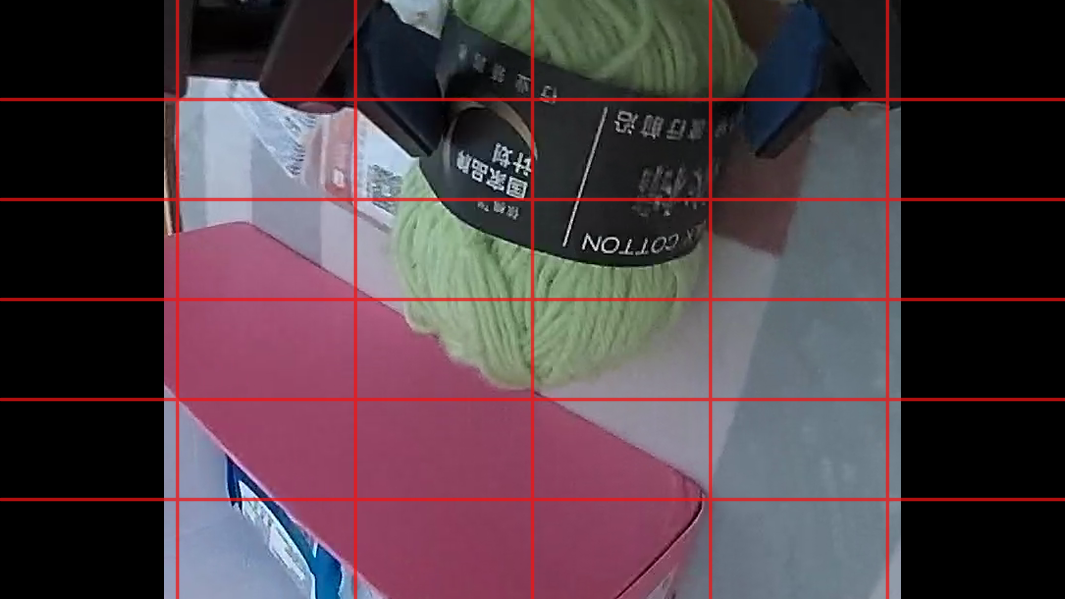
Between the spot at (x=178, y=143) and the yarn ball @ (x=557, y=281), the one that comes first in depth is the yarn ball @ (x=557, y=281).
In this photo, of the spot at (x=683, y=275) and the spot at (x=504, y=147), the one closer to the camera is the spot at (x=504, y=147).
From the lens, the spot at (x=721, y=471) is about 0.224 metres away.
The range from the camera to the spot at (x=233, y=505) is 0.431 metres.
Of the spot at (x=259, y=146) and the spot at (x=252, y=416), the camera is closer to the spot at (x=252, y=416).
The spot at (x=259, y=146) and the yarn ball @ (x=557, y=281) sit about 0.245 metres from each other.
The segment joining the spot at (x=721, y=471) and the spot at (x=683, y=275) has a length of 0.090 metres.
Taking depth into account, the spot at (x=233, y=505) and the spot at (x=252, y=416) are 0.255 metres apart.
